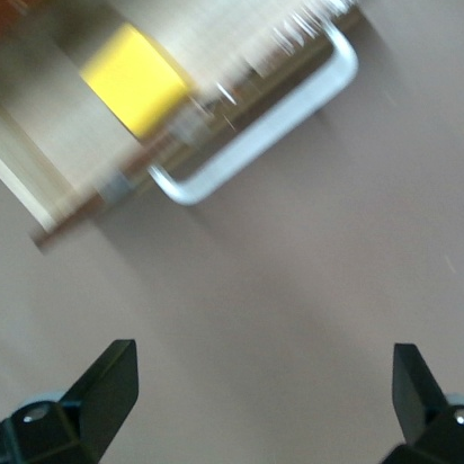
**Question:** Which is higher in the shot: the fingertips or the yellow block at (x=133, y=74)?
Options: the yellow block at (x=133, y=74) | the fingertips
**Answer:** the yellow block at (x=133, y=74)

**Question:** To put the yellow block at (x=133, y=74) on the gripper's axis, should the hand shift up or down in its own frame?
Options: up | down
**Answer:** up

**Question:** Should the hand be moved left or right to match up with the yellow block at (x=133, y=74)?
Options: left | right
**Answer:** left

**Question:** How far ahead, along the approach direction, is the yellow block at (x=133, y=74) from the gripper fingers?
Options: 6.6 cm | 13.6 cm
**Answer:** 13.6 cm

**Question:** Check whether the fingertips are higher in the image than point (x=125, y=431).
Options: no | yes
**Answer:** yes

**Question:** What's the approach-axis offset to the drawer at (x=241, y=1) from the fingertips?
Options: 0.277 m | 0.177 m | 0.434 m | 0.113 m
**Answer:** 0.177 m

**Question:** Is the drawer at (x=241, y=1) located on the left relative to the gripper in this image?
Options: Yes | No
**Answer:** Yes

